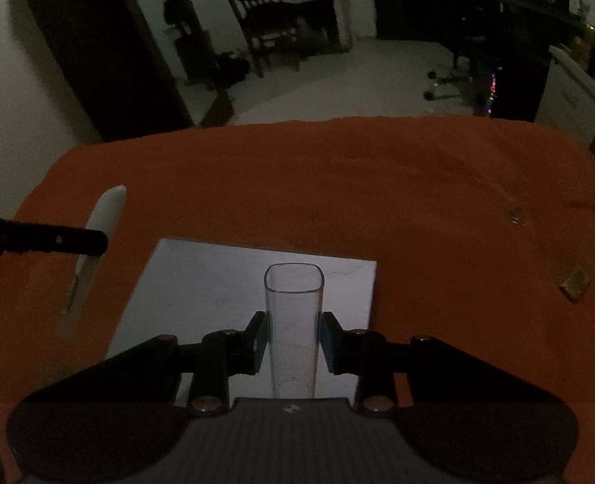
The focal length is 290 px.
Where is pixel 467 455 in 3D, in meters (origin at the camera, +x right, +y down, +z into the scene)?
(0.030, 0.037, 0.035)

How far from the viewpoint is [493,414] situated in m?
0.044

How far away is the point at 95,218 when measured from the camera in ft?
0.664

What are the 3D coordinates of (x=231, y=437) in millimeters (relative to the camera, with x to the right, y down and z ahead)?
(-13, 37, 45)

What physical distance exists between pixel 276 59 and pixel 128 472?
3.201 metres

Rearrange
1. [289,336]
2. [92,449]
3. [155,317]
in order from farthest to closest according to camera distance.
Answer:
1. [155,317]
2. [289,336]
3. [92,449]

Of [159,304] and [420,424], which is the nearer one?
[420,424]

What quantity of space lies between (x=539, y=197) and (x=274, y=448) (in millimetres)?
682

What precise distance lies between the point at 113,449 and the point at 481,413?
0.074 metres

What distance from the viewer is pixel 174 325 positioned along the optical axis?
389mm

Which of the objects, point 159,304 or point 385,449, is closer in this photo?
point 385,449

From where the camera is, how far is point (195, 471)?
35mm

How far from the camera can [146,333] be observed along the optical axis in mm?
385

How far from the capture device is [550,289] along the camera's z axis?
1.172 feet

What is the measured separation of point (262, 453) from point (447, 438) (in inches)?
1.38

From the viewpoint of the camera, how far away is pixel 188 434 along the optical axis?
4.4 centimetres

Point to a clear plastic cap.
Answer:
(293, 319)

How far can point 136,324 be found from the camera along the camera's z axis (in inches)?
15.60
